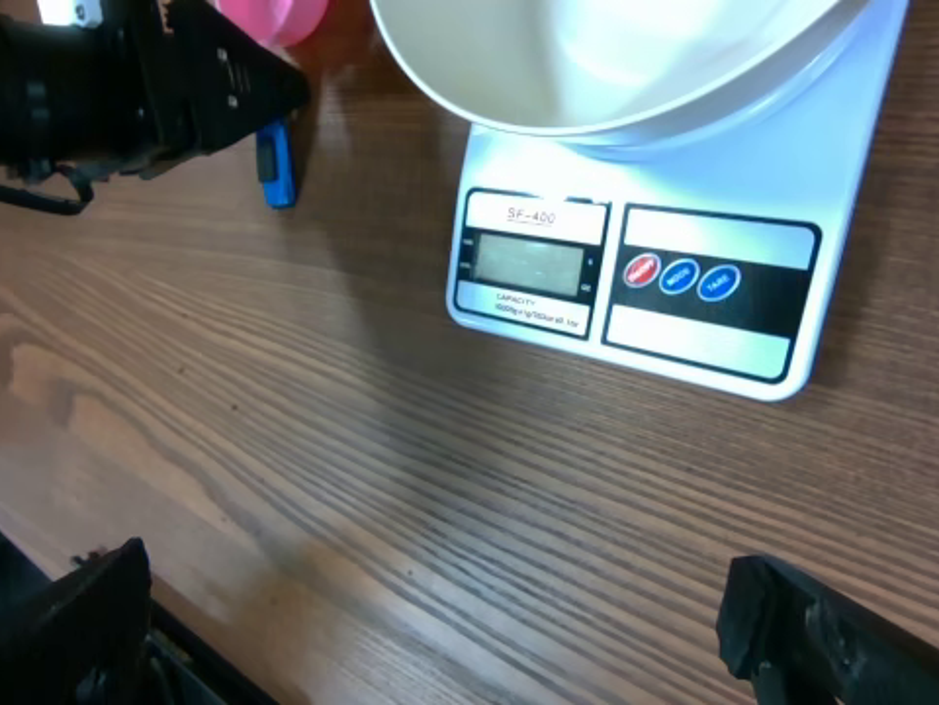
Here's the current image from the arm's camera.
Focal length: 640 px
Operator: State the distance between the gripper fingertips and the scale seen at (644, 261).
a. 4.1 cm
b. 8.5 cm
c. 17.8 cm
Robot: c
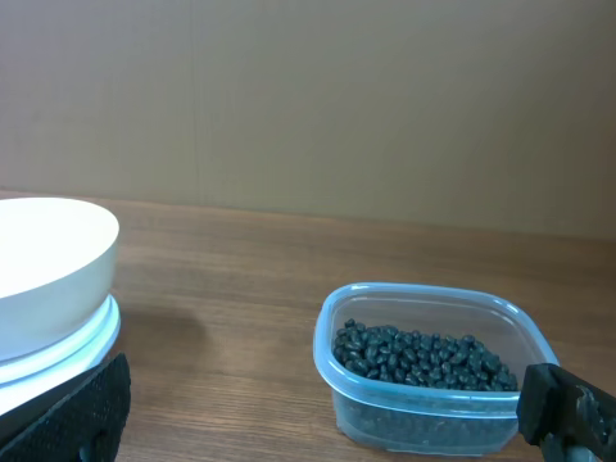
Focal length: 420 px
Operator: State the distance between the gripper fingertips and the white bowl seen at (21, 252).
a. 38.6 cm
b. 17.0 cm
c. 25.6 cm
Robot: a
